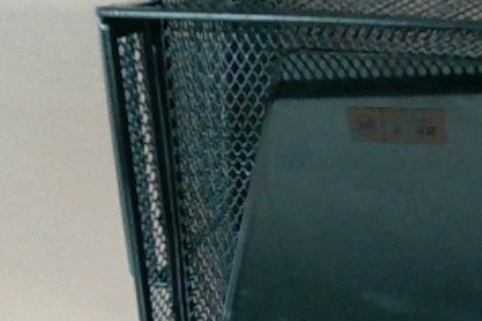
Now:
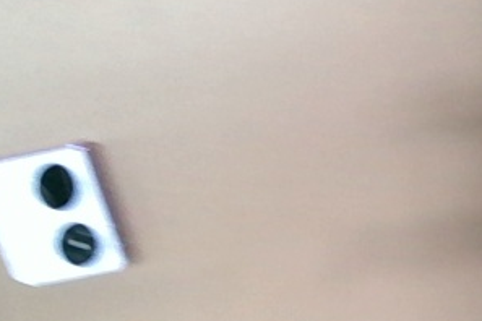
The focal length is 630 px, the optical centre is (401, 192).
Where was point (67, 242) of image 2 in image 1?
out of view
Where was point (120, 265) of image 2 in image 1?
out of view
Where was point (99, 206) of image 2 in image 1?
out of view
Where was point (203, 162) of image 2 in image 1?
out of view
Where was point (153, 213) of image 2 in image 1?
out of view
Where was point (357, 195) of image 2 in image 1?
out of view
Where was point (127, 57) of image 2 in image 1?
out of view
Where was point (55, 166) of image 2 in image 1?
out of view
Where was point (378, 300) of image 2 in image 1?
out of view
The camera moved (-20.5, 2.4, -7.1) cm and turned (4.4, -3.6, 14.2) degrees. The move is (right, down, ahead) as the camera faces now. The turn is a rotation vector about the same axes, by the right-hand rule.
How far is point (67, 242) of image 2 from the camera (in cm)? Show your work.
Same point in image 1: out of view, so can't triangulate
Depth ≈ 41.6 cm
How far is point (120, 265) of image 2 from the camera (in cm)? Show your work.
Same point in image 1: out of view, so can't triangulate
Depth ≈ 42.1 cm
